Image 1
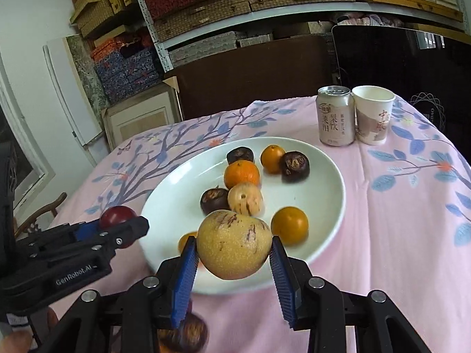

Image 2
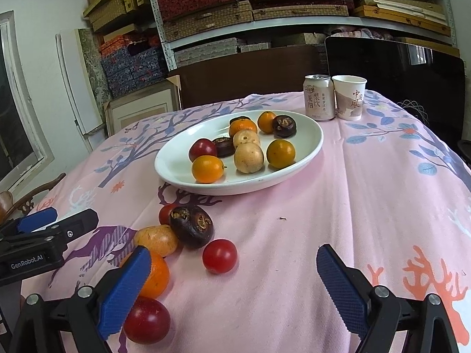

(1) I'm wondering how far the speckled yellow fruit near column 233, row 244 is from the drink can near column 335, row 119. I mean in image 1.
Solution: It comes to 281 mm.
